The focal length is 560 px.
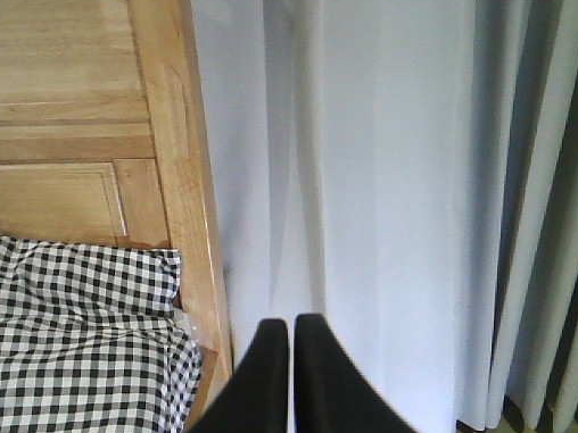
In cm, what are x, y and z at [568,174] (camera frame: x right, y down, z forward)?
(48.7, -7.4, 99.5)

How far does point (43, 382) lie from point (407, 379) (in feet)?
1.976

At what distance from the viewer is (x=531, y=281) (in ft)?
3.614

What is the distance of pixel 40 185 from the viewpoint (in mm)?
825

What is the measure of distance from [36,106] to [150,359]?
1.230 ft

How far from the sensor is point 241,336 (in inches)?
38.89

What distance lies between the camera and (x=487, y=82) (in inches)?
35.76

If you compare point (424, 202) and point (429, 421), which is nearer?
point (424, 202)

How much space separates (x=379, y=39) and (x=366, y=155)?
17.1 centimetres

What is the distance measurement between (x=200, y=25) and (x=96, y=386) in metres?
0.526

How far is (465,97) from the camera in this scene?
2.719 ft

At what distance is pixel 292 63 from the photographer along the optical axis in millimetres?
839

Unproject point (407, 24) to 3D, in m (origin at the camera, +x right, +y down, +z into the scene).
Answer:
(0.167, -0.271, 0.798)

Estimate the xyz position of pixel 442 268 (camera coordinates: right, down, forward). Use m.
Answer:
(0.251, 0.086, 0.931)

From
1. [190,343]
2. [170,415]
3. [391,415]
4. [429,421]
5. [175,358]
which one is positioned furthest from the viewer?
[429,421]

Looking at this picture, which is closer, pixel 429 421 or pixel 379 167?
pixel 379 167

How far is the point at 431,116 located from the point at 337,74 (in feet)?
0.521

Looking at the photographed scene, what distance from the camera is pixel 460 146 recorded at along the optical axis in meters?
0.856

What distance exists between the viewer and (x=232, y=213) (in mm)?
936

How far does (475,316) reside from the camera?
1093 millimetres

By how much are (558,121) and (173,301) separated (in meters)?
0.682

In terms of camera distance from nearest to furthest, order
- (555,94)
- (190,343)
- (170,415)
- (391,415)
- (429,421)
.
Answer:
(391,415) → (170,415) → (190,343) → (555,94) → (429,421)

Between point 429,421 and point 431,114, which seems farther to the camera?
point 429,421
